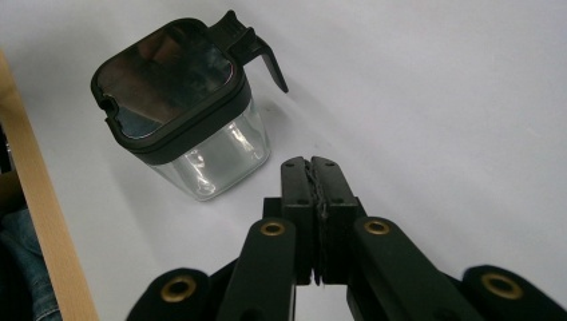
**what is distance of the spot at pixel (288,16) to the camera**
Roughly 28.6 cm.

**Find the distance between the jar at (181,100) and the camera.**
Maybe 14.2 cm.

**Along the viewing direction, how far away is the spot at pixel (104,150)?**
Estimated at 25.0 cm.

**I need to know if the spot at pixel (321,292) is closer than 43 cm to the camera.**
yes

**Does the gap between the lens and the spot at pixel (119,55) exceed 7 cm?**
yes

